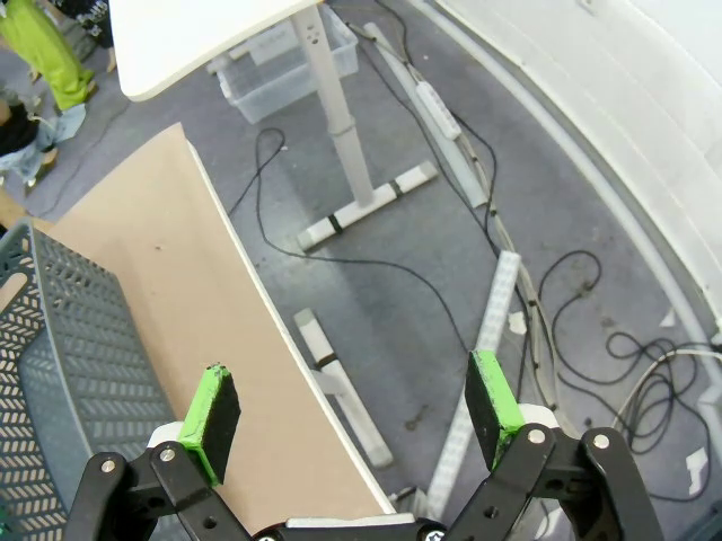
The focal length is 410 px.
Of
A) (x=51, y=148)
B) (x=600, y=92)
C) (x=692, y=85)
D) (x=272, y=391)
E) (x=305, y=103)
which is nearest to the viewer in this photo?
(x=272, y=391)

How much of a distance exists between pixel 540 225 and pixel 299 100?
101.7 cm

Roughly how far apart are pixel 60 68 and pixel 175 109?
0.836 m

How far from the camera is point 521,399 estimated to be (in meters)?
1.091

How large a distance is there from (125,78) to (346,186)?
942mm

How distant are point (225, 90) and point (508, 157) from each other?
3.538 ft

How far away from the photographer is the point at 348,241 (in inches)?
51.62

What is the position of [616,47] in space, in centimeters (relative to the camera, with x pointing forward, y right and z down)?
(82.6, 68.3, -62.8)

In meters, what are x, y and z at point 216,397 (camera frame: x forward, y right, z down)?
(0.116, -0.044, 0.035)

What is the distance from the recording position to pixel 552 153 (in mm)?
1280

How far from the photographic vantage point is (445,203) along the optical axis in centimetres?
129.2

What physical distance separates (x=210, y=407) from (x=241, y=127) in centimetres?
160.7

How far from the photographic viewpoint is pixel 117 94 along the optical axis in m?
1.750

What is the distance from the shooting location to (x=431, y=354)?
1176mm

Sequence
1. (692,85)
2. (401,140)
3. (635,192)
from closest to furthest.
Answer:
(692,85) → (635,192) → (401,140)

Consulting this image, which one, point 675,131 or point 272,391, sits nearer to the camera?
point 272,391

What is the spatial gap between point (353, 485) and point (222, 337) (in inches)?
6.38

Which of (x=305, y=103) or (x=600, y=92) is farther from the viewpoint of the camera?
(x=305, y=103)

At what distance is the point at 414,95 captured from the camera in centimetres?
142.1

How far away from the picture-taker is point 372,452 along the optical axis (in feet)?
3.595

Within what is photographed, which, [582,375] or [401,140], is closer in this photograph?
[582,375]

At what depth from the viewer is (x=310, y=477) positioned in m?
0.293

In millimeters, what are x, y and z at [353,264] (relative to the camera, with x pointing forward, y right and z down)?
(1287, -27, -52)
